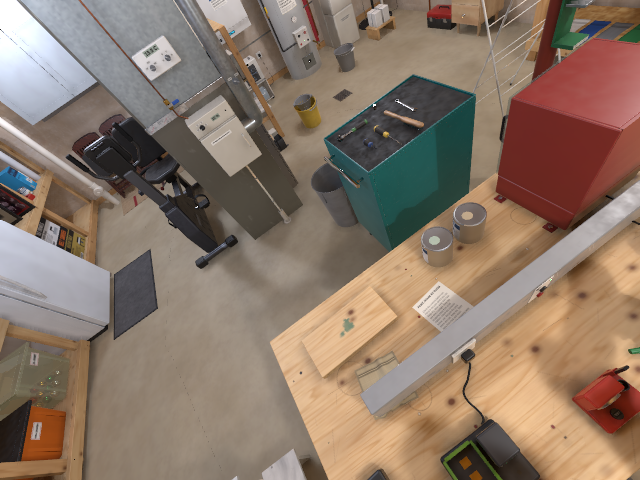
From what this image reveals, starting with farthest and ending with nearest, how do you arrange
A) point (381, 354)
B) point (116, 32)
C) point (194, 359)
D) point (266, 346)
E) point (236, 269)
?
point (236, 269) → point (194, 359) → point (266, 346) → point (116, 32) → point (381, 354)

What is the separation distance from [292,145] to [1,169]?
156.86 inches

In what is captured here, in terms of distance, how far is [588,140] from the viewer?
723 millimetres

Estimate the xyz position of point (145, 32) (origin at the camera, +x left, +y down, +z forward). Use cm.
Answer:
(95.7, -113.9, 153.9)

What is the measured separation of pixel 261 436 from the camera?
1.81 meters

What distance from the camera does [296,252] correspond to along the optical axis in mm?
2545

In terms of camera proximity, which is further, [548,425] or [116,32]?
[116,32]

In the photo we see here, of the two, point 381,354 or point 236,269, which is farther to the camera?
point 236,269

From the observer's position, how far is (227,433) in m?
1.90

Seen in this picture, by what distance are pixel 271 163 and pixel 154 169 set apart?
167.0 cm

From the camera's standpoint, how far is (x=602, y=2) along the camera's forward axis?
2.53 metres

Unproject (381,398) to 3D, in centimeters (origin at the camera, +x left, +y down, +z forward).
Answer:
(-17.3, 44.5, 78.8)

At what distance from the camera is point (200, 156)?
81.67 inches

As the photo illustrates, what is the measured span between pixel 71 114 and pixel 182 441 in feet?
14.21

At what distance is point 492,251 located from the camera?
1026 mm

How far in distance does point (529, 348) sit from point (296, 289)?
5.598 ft

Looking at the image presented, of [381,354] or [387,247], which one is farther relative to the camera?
[387,247]

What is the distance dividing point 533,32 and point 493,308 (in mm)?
3168

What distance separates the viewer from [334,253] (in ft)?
7.83

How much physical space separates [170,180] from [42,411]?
2296mm

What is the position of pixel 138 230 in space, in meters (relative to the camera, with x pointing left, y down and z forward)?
(2.421, -0.127, 3.741)

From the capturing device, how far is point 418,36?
384.5 cm

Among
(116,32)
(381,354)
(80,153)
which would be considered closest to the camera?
(381,354)
